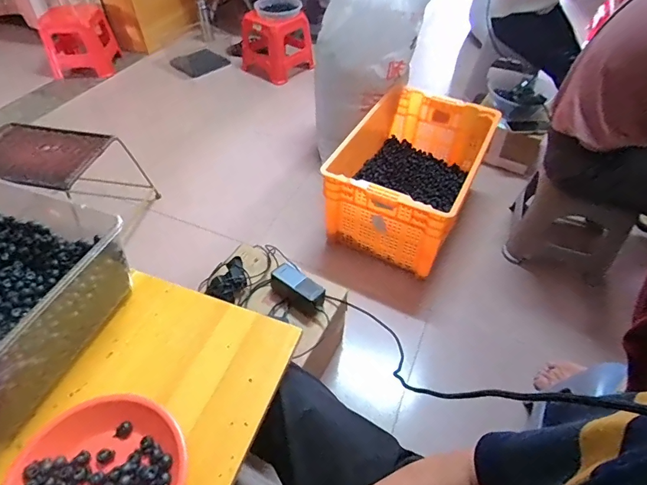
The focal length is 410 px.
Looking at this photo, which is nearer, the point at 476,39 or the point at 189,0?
the point at 476,39

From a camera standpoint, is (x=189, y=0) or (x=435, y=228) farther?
(x=189, y=0)

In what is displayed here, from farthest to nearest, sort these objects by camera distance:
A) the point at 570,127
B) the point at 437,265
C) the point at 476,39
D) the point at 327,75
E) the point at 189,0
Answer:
the point at 189,0 → the point at 476,39 → the point at 327,75 → the point at 437,265 → the point at 570,127

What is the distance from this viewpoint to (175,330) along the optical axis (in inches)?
23.80

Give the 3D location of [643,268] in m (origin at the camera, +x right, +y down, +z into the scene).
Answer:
(0.952, 0.076, 1.221)

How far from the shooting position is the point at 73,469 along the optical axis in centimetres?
47.4

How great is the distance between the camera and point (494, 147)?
62.04 inches

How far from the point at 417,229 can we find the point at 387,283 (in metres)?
0.302

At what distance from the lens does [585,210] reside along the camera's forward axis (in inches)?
50.24

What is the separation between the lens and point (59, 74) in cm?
208.3

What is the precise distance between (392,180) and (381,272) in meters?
0.356

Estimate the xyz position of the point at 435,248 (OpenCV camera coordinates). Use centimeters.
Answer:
(31.3, 1.6, 114.6)

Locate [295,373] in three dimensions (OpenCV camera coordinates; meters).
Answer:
(-0.041, 0.194, 0.604)

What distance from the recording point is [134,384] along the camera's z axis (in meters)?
0.546

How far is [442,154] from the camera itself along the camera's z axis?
5.013 feet

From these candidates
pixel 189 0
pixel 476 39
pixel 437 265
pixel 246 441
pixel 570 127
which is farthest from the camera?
pixel 189 0

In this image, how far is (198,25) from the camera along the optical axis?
2478 mm

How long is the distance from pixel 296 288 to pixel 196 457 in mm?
462

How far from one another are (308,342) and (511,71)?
159.8 cm

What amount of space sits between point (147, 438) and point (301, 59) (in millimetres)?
2094

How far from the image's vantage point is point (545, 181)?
1240 mm

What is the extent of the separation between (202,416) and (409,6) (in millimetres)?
1252

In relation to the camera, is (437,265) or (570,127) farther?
(437,265)
